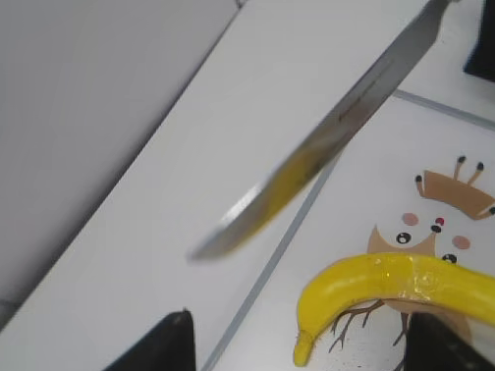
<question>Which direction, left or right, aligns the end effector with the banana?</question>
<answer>right</answer>
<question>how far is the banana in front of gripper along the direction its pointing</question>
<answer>8.3 inches</answer>
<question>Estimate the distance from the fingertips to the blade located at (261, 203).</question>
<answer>12.8 inches</answer>
